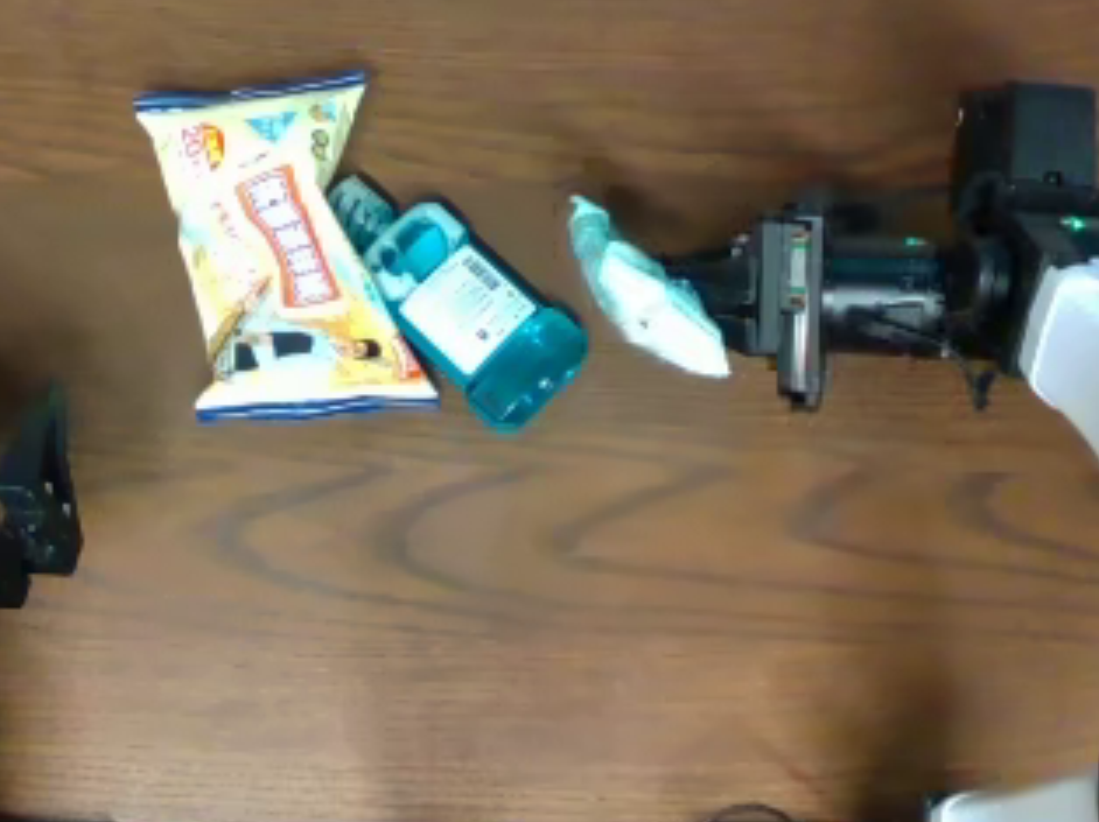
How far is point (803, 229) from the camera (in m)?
0.74
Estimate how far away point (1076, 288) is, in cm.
61.1
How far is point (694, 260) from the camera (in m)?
0.81
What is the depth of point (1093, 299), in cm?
60.2
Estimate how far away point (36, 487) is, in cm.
68.8
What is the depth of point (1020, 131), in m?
0.71
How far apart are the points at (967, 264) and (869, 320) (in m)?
0.08
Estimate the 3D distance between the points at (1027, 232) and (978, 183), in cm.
9.5
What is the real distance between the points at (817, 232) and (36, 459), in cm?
37.0
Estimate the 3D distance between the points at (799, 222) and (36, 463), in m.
0.36
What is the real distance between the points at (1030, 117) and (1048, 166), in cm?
2.3
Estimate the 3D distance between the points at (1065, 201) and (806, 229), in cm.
11.1
